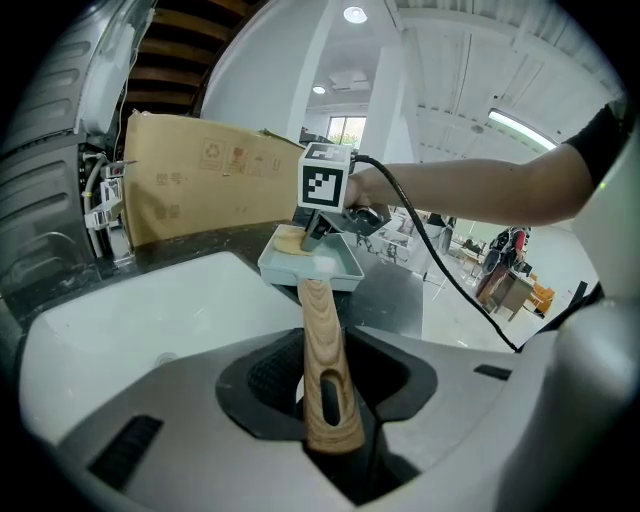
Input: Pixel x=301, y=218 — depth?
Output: 112.8 centimetres
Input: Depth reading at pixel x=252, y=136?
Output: 30.0 centimetres
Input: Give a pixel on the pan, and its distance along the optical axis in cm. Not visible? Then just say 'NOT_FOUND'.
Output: x=310, y=272, 21.1 centimetres
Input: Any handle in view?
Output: yes
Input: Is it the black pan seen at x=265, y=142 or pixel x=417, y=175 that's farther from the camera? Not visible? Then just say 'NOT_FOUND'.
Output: NOT_FOUND
